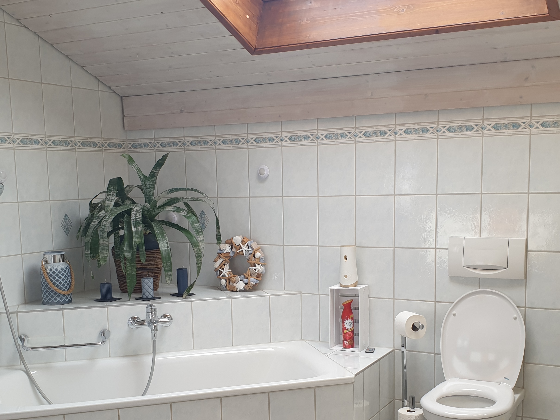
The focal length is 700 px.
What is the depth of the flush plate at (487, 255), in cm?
314.1
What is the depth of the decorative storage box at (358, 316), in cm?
342.5
